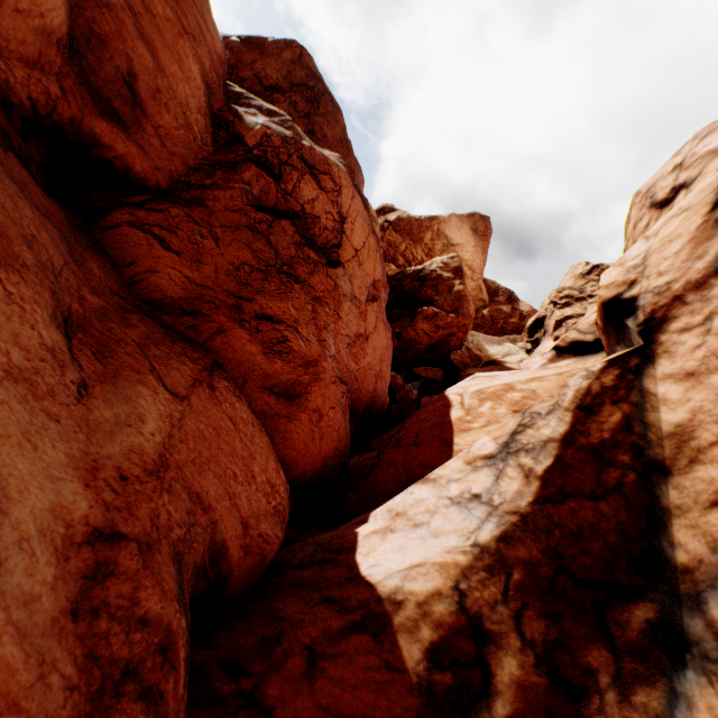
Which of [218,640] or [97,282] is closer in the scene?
[218,640]

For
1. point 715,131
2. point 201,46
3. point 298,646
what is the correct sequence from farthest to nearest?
point 201,46
point 715,131
point 298,646

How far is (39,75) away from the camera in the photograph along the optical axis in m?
8.52

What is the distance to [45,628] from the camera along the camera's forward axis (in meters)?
3.25

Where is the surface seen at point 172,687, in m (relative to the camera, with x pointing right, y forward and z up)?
(-2.07, 3.98, -3.63)

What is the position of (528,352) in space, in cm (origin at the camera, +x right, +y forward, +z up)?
(1840, 3888, 67)

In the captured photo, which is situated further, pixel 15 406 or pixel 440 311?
pixel 440 311

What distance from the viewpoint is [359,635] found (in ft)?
18.4

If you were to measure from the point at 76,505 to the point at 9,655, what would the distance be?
4.67 ft

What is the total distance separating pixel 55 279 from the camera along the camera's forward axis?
19.8 feet

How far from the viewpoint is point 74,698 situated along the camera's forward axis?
315 cm

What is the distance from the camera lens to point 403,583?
6129 mm

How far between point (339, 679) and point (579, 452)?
5.70 metres

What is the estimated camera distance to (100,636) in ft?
11.8

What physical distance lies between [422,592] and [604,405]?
5120 millimetres

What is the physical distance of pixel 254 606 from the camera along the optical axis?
642 cm

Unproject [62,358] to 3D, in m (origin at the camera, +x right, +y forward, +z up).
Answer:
(-4.14, 5.00, 0.01)

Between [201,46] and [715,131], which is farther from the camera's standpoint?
[201,46]

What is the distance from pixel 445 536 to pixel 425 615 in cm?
154

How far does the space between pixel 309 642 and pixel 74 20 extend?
50.9ft

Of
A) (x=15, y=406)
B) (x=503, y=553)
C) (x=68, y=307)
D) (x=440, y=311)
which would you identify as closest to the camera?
(x=15, y=406)

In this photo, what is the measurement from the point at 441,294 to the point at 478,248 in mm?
22019

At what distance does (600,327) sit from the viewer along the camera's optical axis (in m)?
9.88
